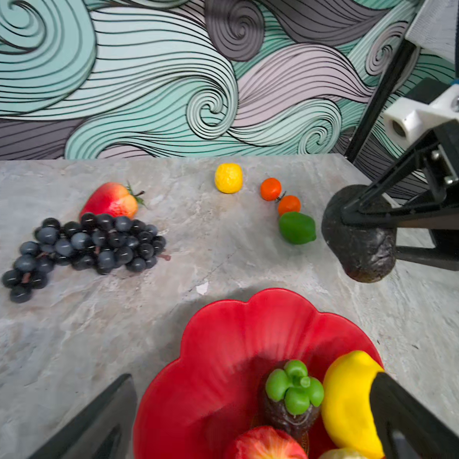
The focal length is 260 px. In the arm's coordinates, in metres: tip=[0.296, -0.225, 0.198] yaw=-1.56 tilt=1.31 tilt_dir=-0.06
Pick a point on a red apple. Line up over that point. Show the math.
Red apple: pixel (264, 442)
Going straight down, the gripper lands: below the image
Offset right in the image: about 0.043 m
Offset up in the image: about 0.011 m
Image right, in the arm's axes = (cos(yaw), sin(yaw)) = (cos(-1.56), sin(-1.56)) = (0.011, -1.000)
Image up, in the arm's axes = (-sin(yaw), cos(yaw)) = (1.000, 0.011)
Move = offset right * image right + offset up * image up = 0.043 * (0.011, -1.000) + 0.011 * (1.000, 0.011) = (0.011, -0.043) m
Target = tip + move = (0.296, -0.225) + (0.011, -0.043) = (0.307, -0.268) m
Distance to move = sqrt(0.011^2 + (-0.043)^2) = 0.044 m
Lined up before moving (within 0.02 m)? 0.044 >= 0.02, so no
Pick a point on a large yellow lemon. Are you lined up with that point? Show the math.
Large yellow lemon: pixel (351, 373)
Going straight down, the gripper lands: below the image
Offset right in the image: about 0.126 m
Offset up in the image: about 0.060 m
Image right, in the arm's axes = (cos(yaw), sin(yaw)) = (cos(-1.56), sin(-1.56)) = (0.011, -1.000)
Image up, in the arm's axes = (-sin(yaw), cos(yaw)) = (1.000, 0.011)
Move = offset right * image right + offset up * image up = 0.126 * (0.011, -1.000) + 0.060 * (1.000, 0.011) = (0.061, -0.125) m
Target = tip + move = (0.296, -0.225) + (0.061, -0.125) = (0.357, -0.350) m
Distance to move = sqrt(0.061^2 + (-0.125)^2) = 0.139 m
Lined up (within 0.02 m)? 0.139 >= 0.02, so no
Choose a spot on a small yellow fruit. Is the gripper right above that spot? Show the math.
Small yellow fruit: pixel (228, 174)
Going straight down, the gripper lands: below the image
Offset right in the image: about -0.003 m
Offset up in the image: about 0.382 m
Image right, in the arm's axes = (cos(yaw), sin(yaw)) = (cos(-1.56), sin(-1.56)) = (0.011, -1.000)
Image up, in the arm's axes = (-sin(yaw), cos(yaw)) = (1.000, 0.011)
Move = offset right * image right + offset up * image up = -0.003 * (0.011, -1.000) + 0.382 * (1.000, 0.011) = (0.382, 0.007) m
Target = tip + move = (0.296, -0.225) + (0.382, 0.007) = (0.678, -0.218) m
Distance to move = sqrt(0.382^2 + 0.007^2) = 0.382 m
Lined up (within 0.02 m)? 0.382 >= 0.02, so no
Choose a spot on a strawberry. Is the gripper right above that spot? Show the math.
Strawberry: pixel (114, 199)
Going straight down, the gripper lands: below the image
Offset right in the image: about -0.152 m
Offset up in the image: about 0.254 m
Image right, in the arm's axes = (cos(yaw), sin(yaw)) = (cos(-1.56), sin(-1.56)) = (0.011, -1.000)
Image up, in the arm's axes = (-sin(yaw), cos(yaw)) = (1.000, 0.011)
Move = offset right * image right + offset up * image up = -0.152 * (0.011, -1.000) + 0.254 * (1.000, 0.011) = (0.252, 0.155) m
Target = tip + move = (0.296, -0.225) + (0.252, 0.155) = (0.548, -0.070) m
Distance to move = sqrt(0.252^2 + 0.155^2) = 0.296 m
Lined up (within 0.02 m)? 0.296 >= 0.02, so no
